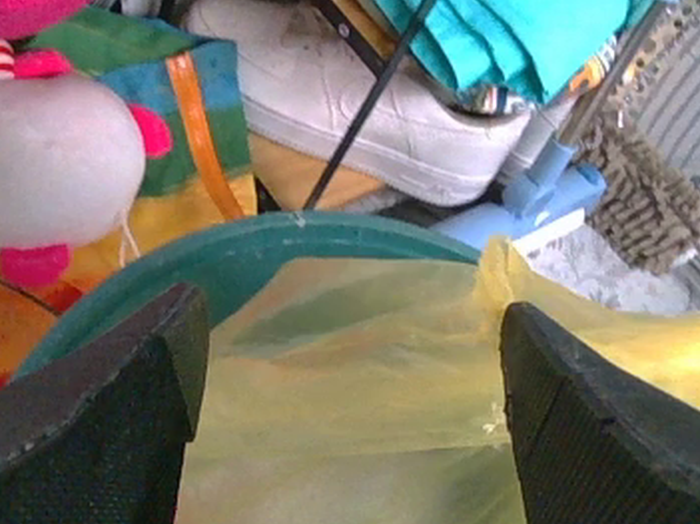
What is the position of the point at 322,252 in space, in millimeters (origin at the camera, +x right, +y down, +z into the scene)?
(-10, -4, 279)

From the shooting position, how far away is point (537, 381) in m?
0.122

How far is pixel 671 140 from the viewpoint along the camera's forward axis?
0.863 metres

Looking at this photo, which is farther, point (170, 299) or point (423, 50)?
point (423, 50)

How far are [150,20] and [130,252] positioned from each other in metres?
0.184

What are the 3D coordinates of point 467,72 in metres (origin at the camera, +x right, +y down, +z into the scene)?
(0.068, -0.109, 0.440)

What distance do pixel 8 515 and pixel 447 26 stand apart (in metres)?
0.406

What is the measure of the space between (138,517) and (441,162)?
20.59 inches

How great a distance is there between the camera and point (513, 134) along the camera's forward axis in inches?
23.69

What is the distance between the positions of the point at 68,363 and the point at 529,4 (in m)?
0.401

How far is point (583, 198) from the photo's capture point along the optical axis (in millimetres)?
704

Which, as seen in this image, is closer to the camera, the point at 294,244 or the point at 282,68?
the point at 294,244

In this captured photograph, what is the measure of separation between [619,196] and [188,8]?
0.443 m

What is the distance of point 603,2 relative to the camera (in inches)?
19.07

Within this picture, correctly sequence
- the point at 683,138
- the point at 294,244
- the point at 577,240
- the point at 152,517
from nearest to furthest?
the point at 152,517
the point at 294,244
the point at 577,240
the point at 683,138

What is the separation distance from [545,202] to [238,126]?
0.852ft

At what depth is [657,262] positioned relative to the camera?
2.464 ft

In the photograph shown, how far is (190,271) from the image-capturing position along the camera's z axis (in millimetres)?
255

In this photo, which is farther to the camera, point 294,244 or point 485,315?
point 294,244

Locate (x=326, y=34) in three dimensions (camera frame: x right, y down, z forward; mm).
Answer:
(-18, -178, 600)

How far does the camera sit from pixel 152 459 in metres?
0.119

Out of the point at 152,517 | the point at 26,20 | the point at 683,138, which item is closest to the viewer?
the point at 152,517

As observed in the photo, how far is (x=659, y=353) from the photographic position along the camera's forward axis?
14.6 cm
